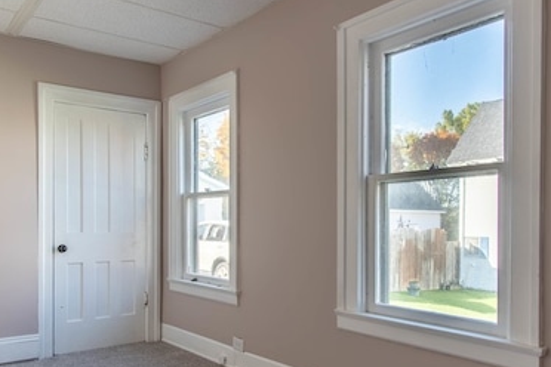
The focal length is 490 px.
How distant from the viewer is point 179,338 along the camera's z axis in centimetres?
412

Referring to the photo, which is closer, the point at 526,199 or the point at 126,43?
the point at 526,199

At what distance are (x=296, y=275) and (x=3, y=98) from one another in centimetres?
270

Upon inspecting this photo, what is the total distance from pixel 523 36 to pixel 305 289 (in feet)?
5.77

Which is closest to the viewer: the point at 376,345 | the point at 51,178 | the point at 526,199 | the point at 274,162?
the point at 526,199

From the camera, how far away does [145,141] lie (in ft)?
14.8

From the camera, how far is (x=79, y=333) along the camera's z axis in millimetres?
3984

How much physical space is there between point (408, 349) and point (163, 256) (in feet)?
8.79

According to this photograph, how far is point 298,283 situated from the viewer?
3.05 metres

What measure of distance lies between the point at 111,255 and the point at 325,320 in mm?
2233

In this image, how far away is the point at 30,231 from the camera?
3829 mm

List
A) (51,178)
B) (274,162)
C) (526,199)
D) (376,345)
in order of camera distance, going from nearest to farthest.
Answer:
(526,199), (376,345), (274,162), (51,178)

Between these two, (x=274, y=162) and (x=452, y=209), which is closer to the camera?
(x=452, y=209)

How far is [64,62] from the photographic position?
4.11 meters

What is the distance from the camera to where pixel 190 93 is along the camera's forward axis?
13.7 ft

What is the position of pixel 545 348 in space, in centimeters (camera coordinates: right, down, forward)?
(107, 66, 191)

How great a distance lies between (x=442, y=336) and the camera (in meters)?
2.25

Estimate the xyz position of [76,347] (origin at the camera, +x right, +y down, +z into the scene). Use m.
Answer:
(-1.69, 1.39, 3.95)

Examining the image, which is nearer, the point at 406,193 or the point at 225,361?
the point at 406,193

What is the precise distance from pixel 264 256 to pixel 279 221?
0.29 metres

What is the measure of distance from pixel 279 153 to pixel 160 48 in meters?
1.65

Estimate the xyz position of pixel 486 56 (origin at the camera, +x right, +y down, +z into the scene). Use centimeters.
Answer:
(95, -57, 230)

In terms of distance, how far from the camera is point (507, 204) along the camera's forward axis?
2.10 metres
